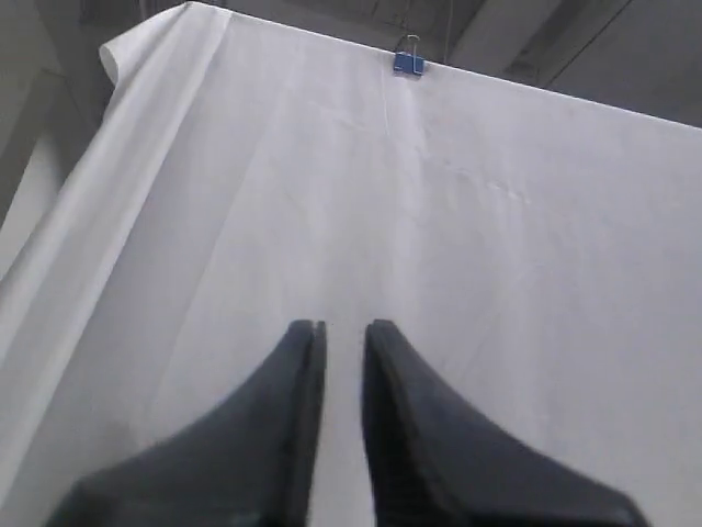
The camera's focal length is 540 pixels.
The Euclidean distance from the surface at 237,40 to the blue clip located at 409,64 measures 14 centimetres.
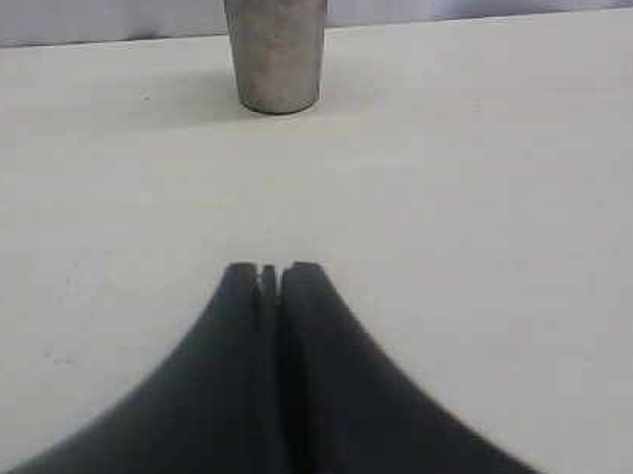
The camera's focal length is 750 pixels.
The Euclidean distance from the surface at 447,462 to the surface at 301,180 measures 41 centimetres.
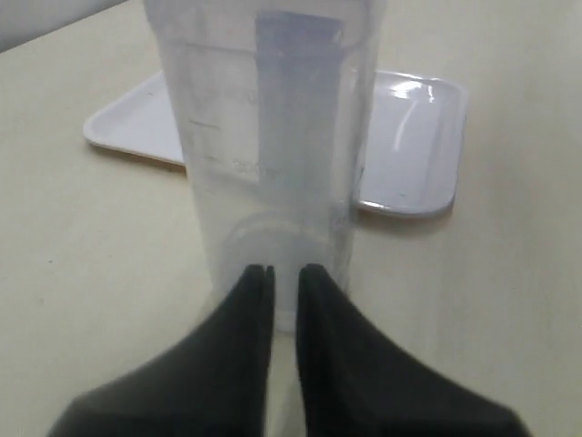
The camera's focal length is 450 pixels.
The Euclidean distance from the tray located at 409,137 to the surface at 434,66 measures 14 centimetres.
